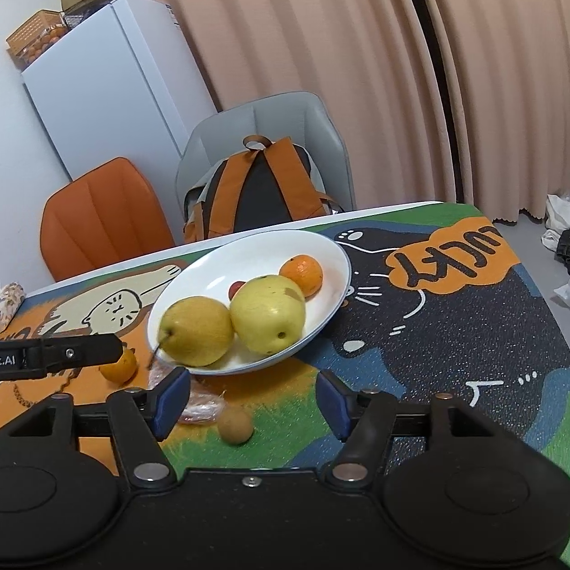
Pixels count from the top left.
The distance between the lens and the white plate located at (328,252) is 13.1 in.
A gripper closing on the small brown fruit located at (235,426) needs an opening of about 1.1 in.
The range from the camera to the small brown fruit located at (235,426) is 9.0 in.
